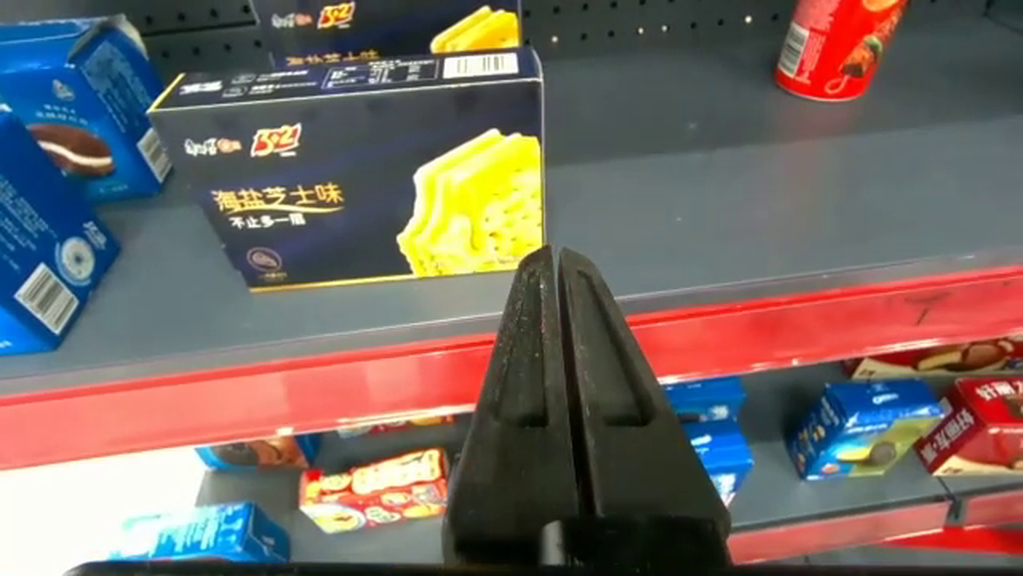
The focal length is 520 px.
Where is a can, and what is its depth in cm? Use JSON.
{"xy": [839, 29], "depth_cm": 34.7}
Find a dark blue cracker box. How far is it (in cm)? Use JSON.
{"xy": [80, 80], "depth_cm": 27.5}
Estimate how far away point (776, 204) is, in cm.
30.1
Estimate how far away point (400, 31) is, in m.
0.317
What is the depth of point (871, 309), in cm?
26.3
